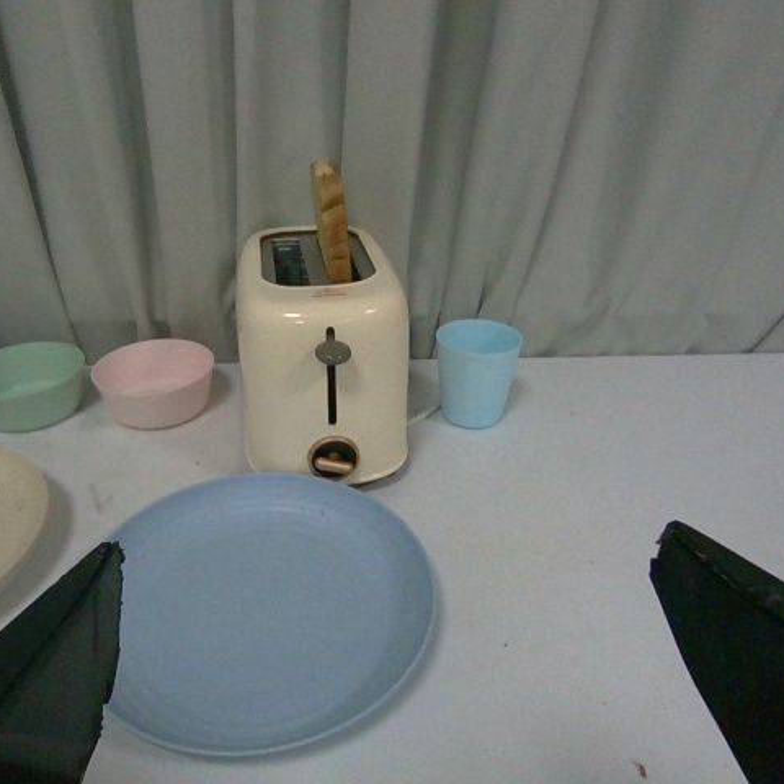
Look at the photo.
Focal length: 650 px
Gripper needs to go left or right to reach the blue plate at pixel (x=262, y=606)? Return JSON. Answer: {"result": "left"}
How much up-down offset separates the blue plate at pixel (x=262, y=606) from the TCP's approach line in the tool frame? (Unit: millimeters) Return JSON. Count up as positive. Answer: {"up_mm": -257}
what is distance of the blue plate at pixel (x=262, y=606) to the camera
(Unit: millimeters) Return JSON. Answer: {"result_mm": 420}
